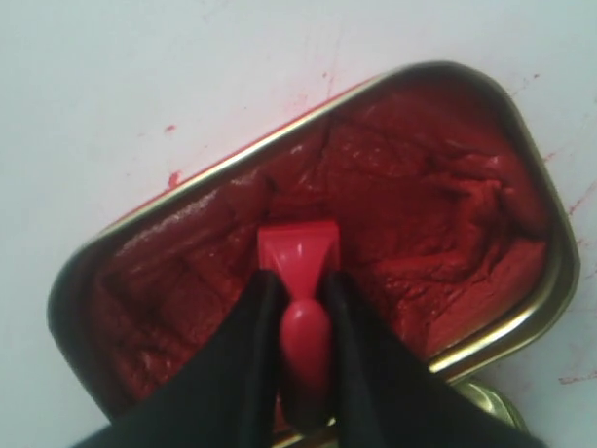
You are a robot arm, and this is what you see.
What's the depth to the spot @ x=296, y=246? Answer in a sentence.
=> The z-distance from the camera to the spot @ x=296, y=246 is 0.112 m.
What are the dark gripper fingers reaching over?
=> They are reaching over a rectangular metal container that is red inside.
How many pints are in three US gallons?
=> 24 pints
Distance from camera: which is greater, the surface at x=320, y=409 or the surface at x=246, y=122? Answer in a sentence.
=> Between the surface at x=320, y=409 and the surface at x=246, y=122, the more distant from the lens is the surface at x=246, y=122.
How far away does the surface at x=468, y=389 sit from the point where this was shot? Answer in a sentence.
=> In this image, the depth of the surface at x=468, y=389 is roughly 0.142 m.
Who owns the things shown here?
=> The photo doesn't show who owns them, so I can't tell.
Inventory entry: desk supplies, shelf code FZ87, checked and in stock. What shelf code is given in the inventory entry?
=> FZ87
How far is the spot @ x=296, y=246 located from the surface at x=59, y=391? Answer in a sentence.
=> The real-world distance between the spot @ x=296, y=246 and the surface at x=59, y=391 is approximately 0.089 m.
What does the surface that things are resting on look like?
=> It is a whitish surface with some red marks on it.
